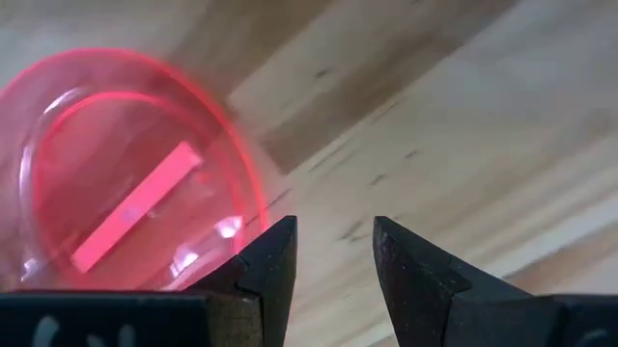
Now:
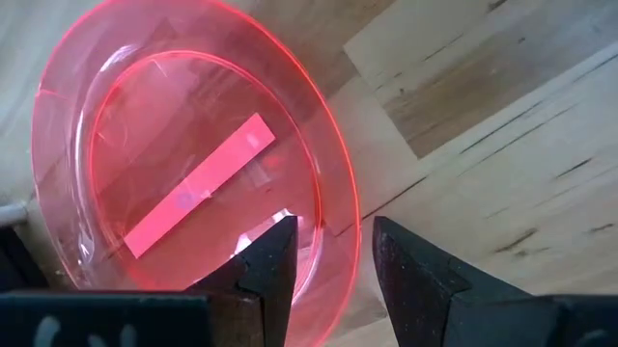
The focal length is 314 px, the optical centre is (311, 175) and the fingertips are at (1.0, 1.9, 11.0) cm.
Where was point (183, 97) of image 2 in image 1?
[117, 129]
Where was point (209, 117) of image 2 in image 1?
[140, 145]
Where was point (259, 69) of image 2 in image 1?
[178, 106]
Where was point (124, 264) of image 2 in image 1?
[74, 277]
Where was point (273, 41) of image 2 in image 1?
[185, 87]
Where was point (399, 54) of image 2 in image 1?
[265, 104]
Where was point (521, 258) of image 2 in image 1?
[354, 243]
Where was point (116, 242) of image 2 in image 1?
[65, 257]
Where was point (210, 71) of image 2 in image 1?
[138, 108]
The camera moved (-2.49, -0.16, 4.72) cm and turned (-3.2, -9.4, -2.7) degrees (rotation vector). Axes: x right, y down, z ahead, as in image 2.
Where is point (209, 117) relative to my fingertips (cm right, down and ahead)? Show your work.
Same point in image 1: (140, 145)
Lens distortion: small
Without the rotation = (140, 145) rotated by (3.2, 9.4, 2.7) degrees = (203, 124)
Parallax in y = 124 - 117 = 7 px, too small to triangulate
Depth ~ 12.4 cm
Right of the camera = (x - centre x) * depth / focal length = (209 - 311) * 12.4 / 314 = -4.0 cm
Down from the camera = (y - centre y) * depth / focal length = (117 - 175) * 12.4 / 314 = -2.3 cm
Offset = (right, down, depth) - fingertips = (-4.0, -2.3, 12.4) - (1.0, 1.9, 11.0) = (-5.0, -4.2, 1.4) cm
Would closing now pinch that exact spot? no
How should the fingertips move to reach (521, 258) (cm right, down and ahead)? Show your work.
Same point in image 1: (354, 243)
Lens distortion: small
Without the rotation = (354, 243) rotated by (3.2, 9.4, 2.7) degrees = (404, 230)
Parallax in x = 404 - 521 = -117 px
Pixels from centre = 404 - 311 = 93 px
Depth = (focal length * move right - pixels from centre * move ahead) / parallax = (314 * (-2.49) - 93 * 4.72) / (-117) = (-781.86 - 438.96) / (-117) = -1220.82 / (-117) = 10.4 cm
Right of the camera ~ 7.1 cm
Down from the camera ~ 2.8 cm
Offset = (right, down, depth) - fingertips = (7.1, 2.8, 10.4) - (1.0, 1.9, 11.0) = (6.1, 0.9, -0.6) cm
Would closing now pinch that exact spot? no
